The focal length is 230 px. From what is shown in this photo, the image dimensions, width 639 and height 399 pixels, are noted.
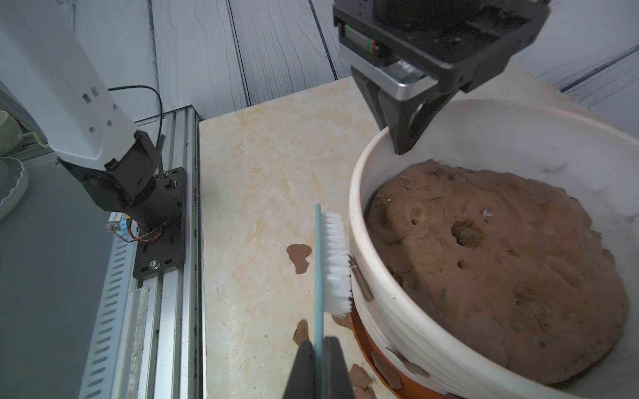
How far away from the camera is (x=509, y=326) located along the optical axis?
14.4cm

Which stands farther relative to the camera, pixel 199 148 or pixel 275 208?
pixel 199 148

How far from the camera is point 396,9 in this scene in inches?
4.99

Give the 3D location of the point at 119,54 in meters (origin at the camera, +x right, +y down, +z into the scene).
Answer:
(-0.457, -0.309, 0.527)

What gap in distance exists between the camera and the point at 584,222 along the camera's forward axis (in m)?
0.175

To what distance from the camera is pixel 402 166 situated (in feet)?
0.725

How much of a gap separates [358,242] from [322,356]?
0.209 feet

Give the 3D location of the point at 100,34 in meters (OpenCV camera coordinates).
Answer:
(-0.493, -0.346, 0.519)

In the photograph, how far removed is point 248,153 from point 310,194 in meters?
0.165

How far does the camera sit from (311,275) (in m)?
0.304

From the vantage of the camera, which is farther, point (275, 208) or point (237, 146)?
point (237, 146)

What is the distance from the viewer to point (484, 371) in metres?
0.094

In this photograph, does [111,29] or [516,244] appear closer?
[516,244]

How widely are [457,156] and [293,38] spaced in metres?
0.533

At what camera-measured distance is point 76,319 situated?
0.302 metres

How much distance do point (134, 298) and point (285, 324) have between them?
0.217 metres

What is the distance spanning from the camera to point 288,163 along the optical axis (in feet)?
1.397
